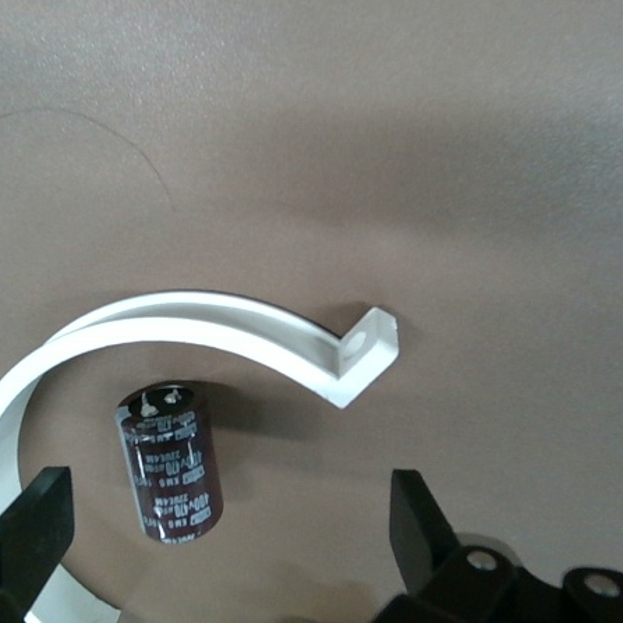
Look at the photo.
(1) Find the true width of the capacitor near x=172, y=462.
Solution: 28 mm
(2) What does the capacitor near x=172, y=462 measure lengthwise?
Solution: About 53 mm.
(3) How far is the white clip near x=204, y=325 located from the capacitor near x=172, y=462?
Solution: Approximately 47 mm.
